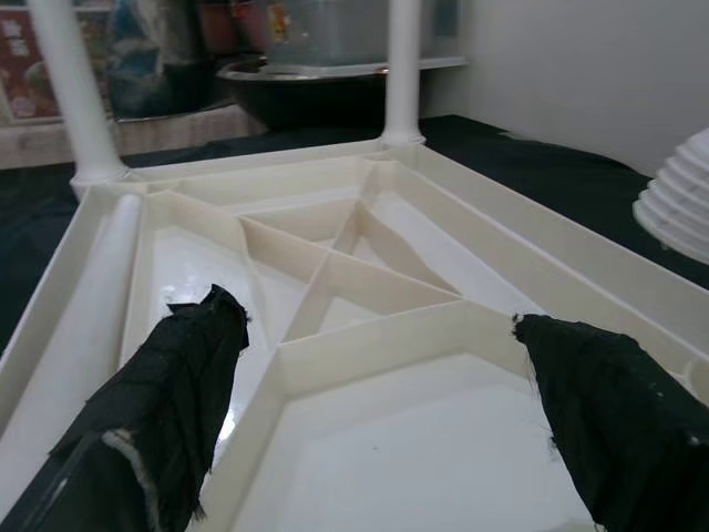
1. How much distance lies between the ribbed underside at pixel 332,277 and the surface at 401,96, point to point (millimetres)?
about 311mm
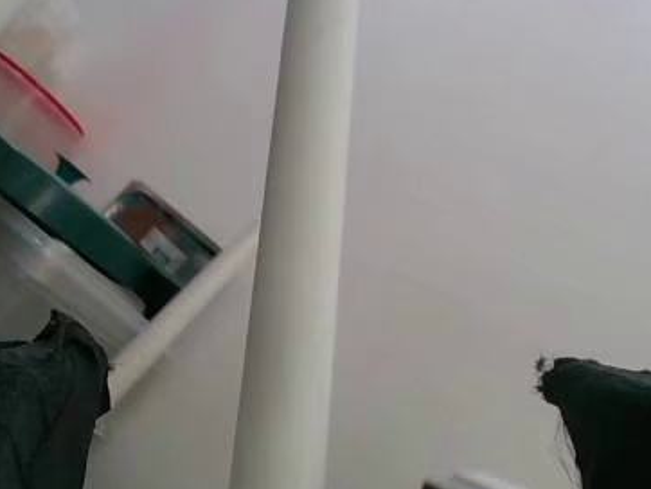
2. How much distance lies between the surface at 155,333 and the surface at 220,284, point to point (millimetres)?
about 77mm
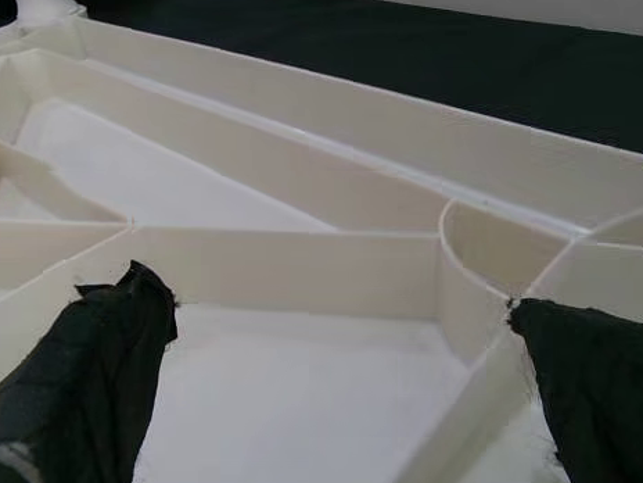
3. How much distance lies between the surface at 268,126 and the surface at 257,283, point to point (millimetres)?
about 88mm
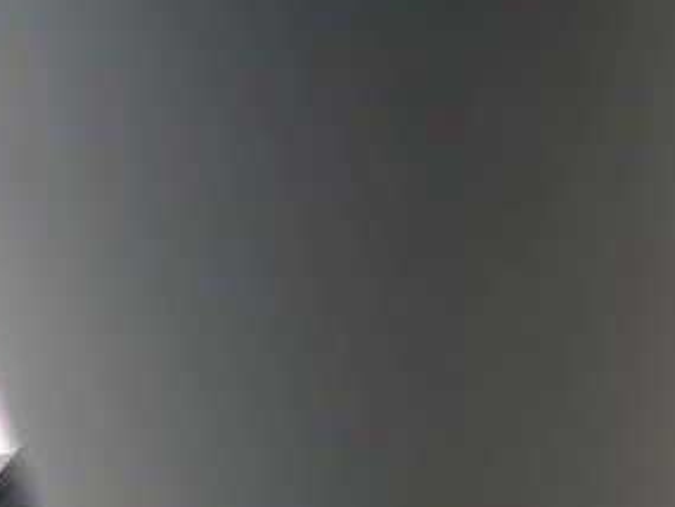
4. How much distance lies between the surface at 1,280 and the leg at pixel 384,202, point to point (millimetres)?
about 22mm
